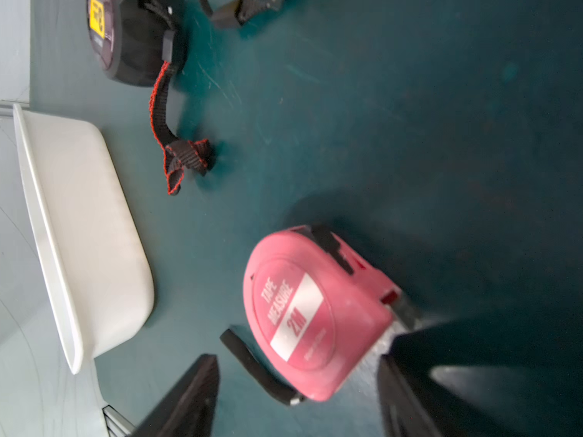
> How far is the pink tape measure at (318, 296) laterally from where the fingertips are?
right 0.9 centimetres
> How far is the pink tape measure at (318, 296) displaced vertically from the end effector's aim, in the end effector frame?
up 3.2 centimetres
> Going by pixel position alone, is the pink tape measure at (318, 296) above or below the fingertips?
above
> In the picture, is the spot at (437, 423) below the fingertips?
yes
